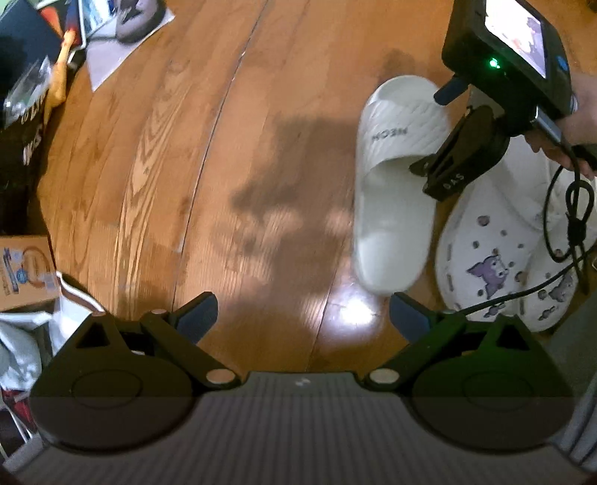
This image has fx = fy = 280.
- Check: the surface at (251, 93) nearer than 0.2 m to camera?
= No.
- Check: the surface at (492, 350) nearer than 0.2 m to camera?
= Yes.
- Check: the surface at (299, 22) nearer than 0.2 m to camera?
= No.
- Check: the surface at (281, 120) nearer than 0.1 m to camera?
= No.
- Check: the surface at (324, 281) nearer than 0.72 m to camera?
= Yes.
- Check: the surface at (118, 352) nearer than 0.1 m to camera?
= Yes.
